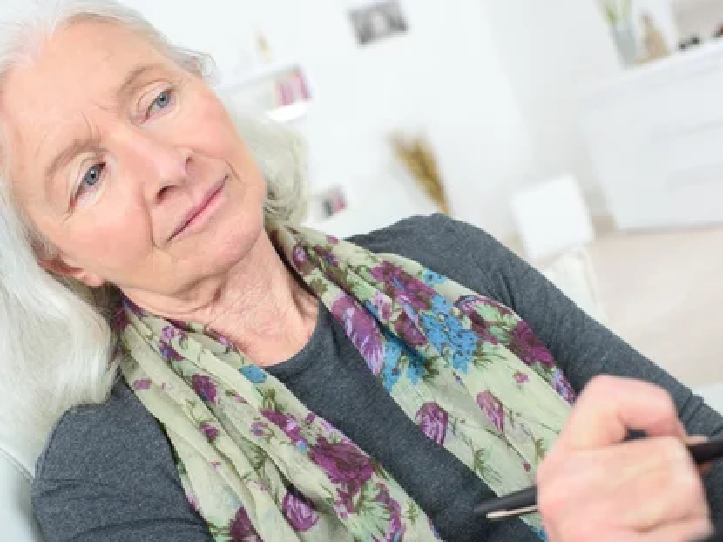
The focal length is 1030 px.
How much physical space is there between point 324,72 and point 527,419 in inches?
234

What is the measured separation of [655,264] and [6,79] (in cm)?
375

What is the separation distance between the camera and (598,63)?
19.6 feet

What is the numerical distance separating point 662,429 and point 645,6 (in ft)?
17.4

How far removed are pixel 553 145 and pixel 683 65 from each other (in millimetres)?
2280

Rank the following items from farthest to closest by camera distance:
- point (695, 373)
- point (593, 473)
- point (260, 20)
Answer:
point (260, 20), point (695, 373), point (593, 473)

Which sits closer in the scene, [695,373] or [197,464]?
[197,464]

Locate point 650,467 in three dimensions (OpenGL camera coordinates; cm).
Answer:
(17, -12, -60)

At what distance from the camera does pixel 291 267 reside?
1463mm

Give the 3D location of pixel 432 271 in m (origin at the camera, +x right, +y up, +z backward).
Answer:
(0.10, 0.00, -1.47)

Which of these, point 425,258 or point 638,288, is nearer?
point 425,258

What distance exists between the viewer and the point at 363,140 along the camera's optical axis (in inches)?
275

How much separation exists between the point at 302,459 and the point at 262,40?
596 centimetres

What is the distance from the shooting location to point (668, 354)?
3.22 m

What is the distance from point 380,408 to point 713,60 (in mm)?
3604

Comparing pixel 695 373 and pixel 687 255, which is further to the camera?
pixel 687 255

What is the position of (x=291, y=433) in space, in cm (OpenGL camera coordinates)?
(-8, -19, -118)

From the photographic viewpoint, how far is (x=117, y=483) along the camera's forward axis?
3.56 feet

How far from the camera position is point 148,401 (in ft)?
3.97

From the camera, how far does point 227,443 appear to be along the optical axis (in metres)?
1.17

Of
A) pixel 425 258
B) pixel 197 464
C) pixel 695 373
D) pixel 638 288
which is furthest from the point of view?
pixel 638 288

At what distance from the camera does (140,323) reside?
1.33m

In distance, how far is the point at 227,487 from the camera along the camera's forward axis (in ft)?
3.70
